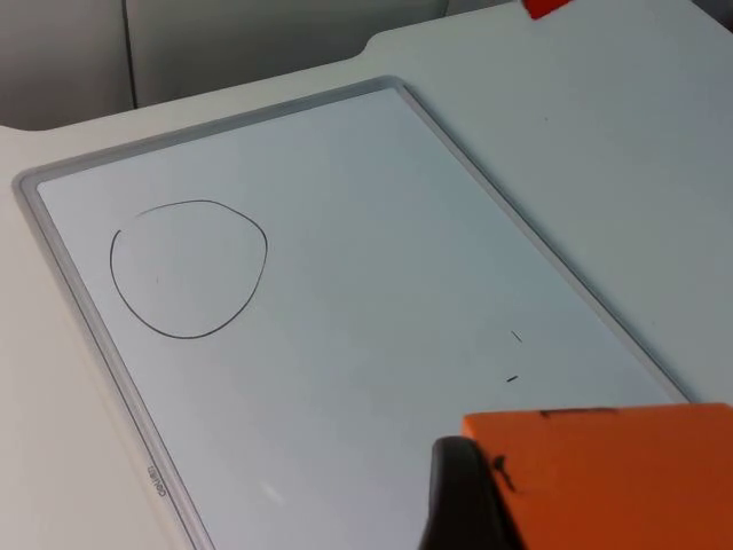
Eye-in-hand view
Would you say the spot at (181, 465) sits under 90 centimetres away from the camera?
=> yes
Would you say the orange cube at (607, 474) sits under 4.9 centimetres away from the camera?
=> no
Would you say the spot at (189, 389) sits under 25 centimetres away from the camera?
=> no
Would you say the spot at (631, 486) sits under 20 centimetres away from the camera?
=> yes
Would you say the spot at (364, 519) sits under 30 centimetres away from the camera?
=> no
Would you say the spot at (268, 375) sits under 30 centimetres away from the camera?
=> no
